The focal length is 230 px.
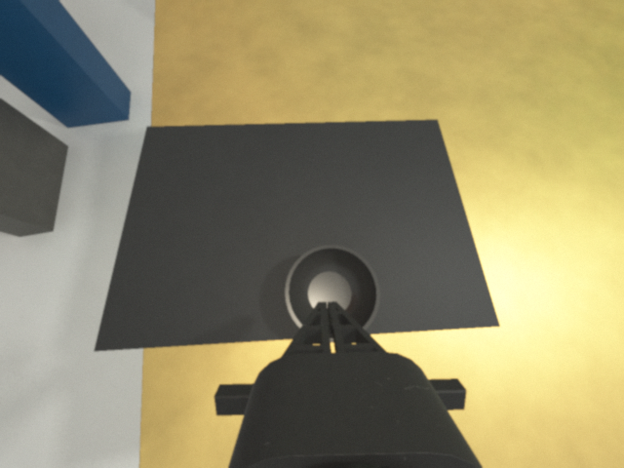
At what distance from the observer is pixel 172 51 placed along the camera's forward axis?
33.3 cm

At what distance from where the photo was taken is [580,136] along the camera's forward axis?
0.297 m

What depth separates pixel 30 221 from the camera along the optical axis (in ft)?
2.969

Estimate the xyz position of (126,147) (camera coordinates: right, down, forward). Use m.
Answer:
(-0.923, -0.429, 1.141)

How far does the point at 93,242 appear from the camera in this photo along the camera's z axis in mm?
977

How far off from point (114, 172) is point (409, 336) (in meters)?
1.410

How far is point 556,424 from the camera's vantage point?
0.192 metres

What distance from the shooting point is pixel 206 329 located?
210mm

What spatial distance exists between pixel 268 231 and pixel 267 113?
164 mm

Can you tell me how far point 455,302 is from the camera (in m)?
0.222

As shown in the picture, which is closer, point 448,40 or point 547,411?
point 547,411

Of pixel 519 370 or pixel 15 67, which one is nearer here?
pixel 519 370

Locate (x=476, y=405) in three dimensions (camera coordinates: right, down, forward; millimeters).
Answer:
(140, 146, 196)

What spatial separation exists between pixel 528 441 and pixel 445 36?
19.98 inches

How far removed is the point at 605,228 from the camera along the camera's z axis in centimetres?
25.4

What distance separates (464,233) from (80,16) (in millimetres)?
2480

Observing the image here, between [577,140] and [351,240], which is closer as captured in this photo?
[351,240]

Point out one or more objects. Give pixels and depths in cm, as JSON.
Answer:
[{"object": "bowl", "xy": [332, 284], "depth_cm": 22.2}]
